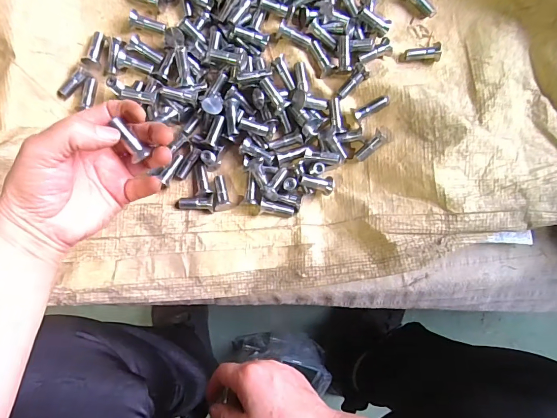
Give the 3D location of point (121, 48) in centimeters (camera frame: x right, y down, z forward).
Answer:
(-16.2, -16.6, 37.4)

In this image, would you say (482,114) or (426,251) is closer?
(426,251)

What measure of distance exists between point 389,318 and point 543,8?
47.5 cm

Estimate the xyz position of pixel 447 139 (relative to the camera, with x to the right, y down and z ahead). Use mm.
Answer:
(161, -66, 343)

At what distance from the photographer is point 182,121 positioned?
1.221ft

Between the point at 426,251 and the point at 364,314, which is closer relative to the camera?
the point at 426,251

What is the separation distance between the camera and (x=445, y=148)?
339mm

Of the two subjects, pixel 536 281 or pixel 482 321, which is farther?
pixel 482 321

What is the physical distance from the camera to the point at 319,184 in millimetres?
362

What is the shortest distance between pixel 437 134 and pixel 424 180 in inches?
1.88

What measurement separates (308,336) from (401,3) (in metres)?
0.510

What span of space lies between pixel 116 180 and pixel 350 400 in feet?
1.571

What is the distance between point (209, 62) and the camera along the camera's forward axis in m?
0.372

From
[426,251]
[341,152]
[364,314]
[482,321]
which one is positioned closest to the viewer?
[426,251]

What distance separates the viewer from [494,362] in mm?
333

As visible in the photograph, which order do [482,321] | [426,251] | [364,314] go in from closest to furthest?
[426,251] < [364,314] < [482,321]

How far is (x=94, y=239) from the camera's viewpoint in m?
0.346

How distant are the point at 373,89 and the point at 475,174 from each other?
0.128 metres

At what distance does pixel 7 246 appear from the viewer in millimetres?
235

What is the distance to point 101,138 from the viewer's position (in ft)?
0.779

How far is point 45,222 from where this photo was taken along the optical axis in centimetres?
24.4

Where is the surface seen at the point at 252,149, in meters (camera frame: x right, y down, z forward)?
(-0.026, -0.060, 0.362)

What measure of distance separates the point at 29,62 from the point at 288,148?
26.0 cm
